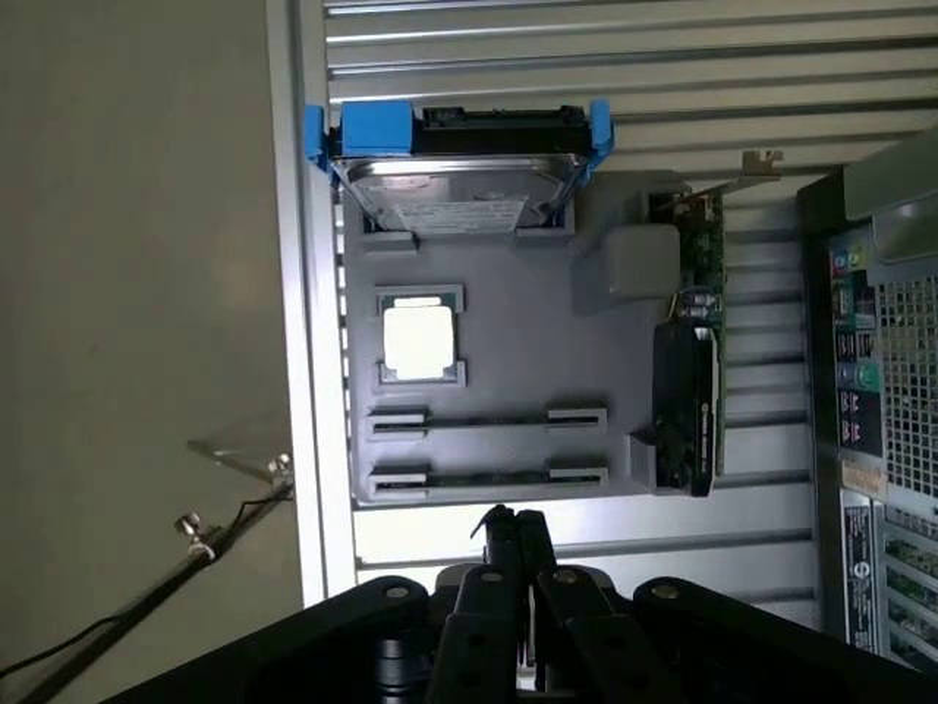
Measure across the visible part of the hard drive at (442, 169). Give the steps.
True size ≈ 10.7 cm
Endpoints: (330, 169), (594, 169)
Apparent size = 594 - 330 = 264 px
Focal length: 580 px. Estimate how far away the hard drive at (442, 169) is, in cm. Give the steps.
Depth = focal length * true size / apparent size = 580 * 10.7 / 264 = 23.5 cm
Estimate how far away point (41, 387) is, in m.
1.22
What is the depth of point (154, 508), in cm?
122.2
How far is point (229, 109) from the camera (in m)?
1.22
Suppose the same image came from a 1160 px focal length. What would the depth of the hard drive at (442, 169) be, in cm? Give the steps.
Depth = focal length * true size / apparent size = 1160 * 10.7 / 264 = 47.0 cm
